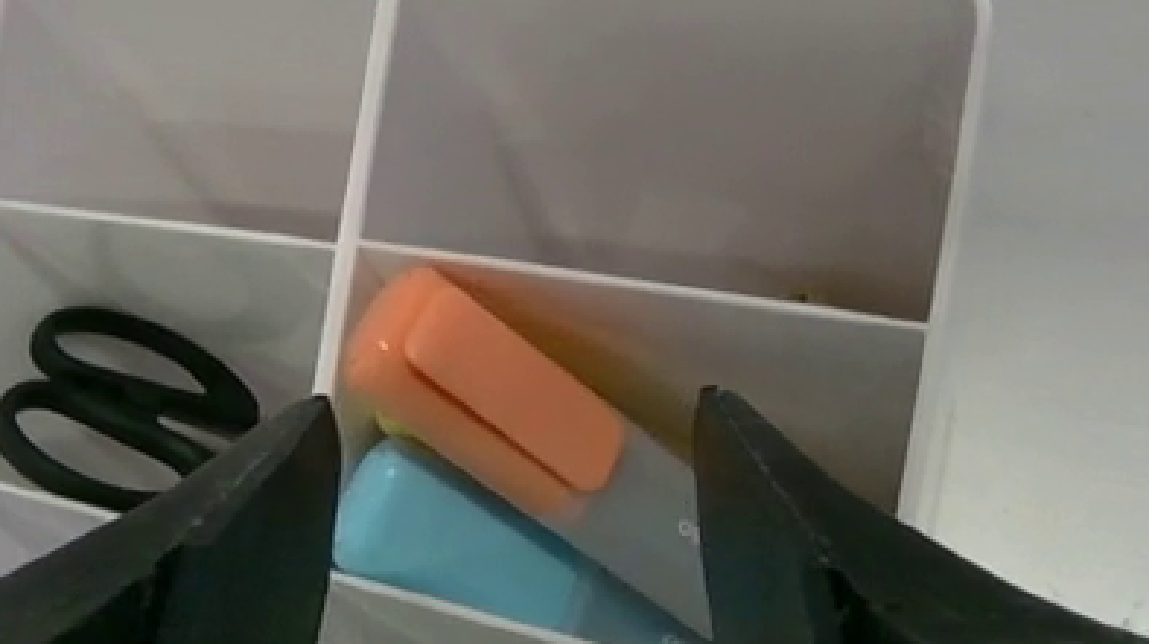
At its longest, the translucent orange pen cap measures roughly 4.6 centimeters.
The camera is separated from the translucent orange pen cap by 17.5 centimeters.
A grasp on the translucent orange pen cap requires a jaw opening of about 2.2 centimeters.
